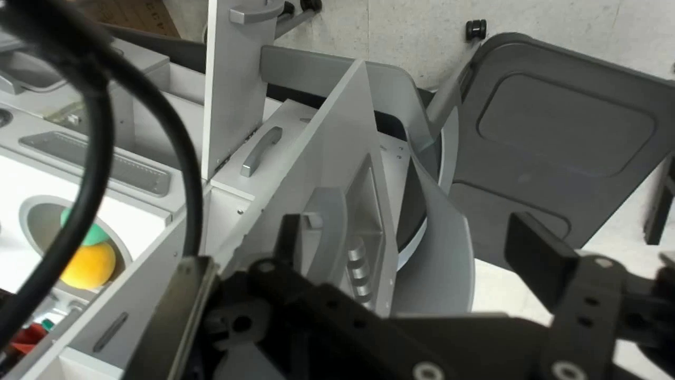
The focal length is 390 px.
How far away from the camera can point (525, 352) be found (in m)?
0.086

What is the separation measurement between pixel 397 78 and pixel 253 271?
17.73 inches

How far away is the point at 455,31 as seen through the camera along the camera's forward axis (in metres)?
1.081

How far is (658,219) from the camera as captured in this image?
111.4cm

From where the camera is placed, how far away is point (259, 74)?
564 millimetres

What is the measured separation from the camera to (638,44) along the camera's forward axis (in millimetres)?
988

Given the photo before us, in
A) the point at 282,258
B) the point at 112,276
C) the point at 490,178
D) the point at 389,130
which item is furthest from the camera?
the point at 490,178

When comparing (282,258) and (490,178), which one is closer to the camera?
(282,258)

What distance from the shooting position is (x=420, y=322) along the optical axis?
97 millimetres

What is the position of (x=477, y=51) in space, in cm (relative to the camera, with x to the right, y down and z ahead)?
(31.3, -30.7, 86.0)

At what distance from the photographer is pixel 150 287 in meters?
0.409

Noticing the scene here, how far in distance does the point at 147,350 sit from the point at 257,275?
3.5 centimetres

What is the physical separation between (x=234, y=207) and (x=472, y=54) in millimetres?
653

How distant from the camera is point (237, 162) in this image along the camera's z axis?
0.546 metres

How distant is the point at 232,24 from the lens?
1.406ft

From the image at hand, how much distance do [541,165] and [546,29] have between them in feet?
1.263

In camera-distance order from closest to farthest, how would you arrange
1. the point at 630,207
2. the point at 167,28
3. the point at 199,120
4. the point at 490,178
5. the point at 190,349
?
the point at 190,349
the point at 199,120
the point at 490,178
the point at 630,207
the point at 167,28

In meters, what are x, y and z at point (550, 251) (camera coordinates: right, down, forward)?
(0.073, 0.021, 0.132)

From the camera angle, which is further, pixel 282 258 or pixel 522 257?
pixel 522 257

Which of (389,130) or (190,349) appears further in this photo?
(389,130)

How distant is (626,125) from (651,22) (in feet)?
1.123

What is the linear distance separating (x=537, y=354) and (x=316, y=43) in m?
1.220

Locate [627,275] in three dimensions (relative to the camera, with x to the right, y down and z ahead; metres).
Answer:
(0.086, 0.025, 0.115)
